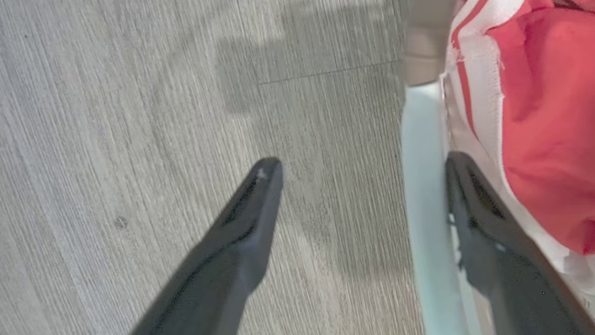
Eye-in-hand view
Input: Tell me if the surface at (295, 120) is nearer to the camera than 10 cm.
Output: nope
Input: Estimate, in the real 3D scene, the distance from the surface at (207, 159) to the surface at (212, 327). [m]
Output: 0.226
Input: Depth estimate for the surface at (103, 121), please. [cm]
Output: 29.9
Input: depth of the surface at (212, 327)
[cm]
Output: 7.2
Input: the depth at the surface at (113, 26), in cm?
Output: 27.1
